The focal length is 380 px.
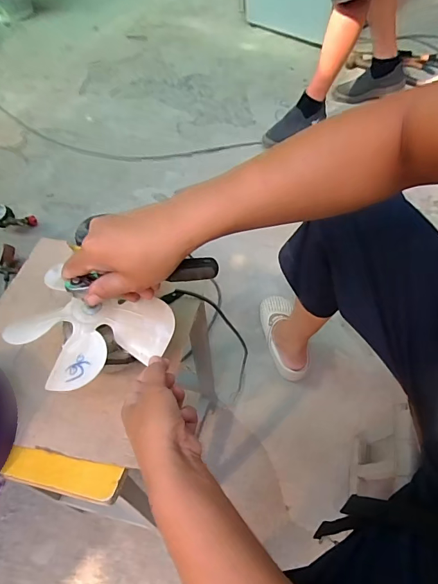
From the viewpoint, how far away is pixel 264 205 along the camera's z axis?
343 mm

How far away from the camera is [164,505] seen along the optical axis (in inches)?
10.28

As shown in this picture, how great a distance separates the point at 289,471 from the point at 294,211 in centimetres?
61.9

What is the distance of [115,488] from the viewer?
37.5cm

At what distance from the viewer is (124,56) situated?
2.01 metres

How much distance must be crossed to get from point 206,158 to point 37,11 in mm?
1374

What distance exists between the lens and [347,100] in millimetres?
1653

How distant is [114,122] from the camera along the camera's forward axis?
1600 mm

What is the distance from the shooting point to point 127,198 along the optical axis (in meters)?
1.37

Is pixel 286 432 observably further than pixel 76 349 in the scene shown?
Yes

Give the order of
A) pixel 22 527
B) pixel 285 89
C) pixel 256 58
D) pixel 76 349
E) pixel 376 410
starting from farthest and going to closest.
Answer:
pixel 256 58 → pixel 285 89 → pixel 376 410 → pixel 22 527 → pixel 76 349

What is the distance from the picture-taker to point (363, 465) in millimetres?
734

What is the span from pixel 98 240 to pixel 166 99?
1519mm

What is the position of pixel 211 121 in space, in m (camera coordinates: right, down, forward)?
(-0.020, -0.624, 1.622)

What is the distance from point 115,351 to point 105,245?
131 millimetres

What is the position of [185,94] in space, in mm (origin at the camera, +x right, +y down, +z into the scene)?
(-124, -767, 1749)

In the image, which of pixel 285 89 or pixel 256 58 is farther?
pixel 256 58

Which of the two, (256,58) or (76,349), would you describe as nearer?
(76,349)

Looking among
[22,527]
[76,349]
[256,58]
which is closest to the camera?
[76,349]

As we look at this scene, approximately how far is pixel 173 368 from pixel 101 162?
121.8 cm

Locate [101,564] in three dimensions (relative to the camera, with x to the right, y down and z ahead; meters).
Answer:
(-0.231, 0.534, 0.683)

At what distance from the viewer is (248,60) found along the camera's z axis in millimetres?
1945

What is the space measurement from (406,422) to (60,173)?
4.477 feet
